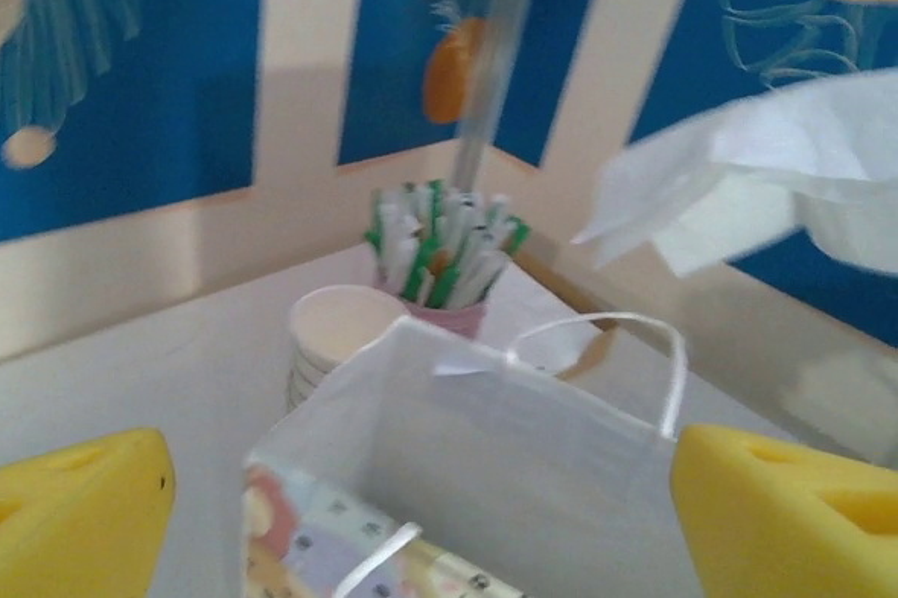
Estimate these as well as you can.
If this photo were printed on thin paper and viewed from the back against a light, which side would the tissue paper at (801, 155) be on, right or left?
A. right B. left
B.
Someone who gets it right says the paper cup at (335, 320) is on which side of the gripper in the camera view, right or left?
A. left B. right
A.
